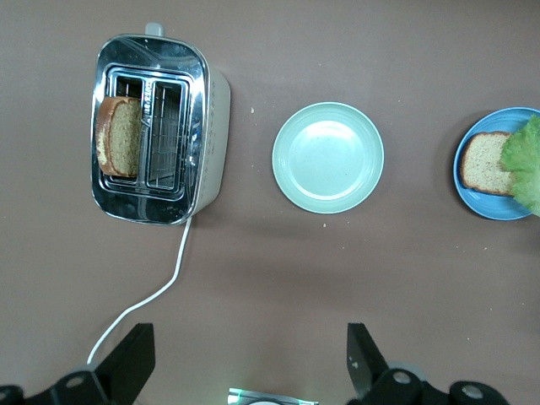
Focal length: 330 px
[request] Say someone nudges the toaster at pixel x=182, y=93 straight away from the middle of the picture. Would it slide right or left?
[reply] left
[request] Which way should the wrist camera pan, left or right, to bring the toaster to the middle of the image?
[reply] left
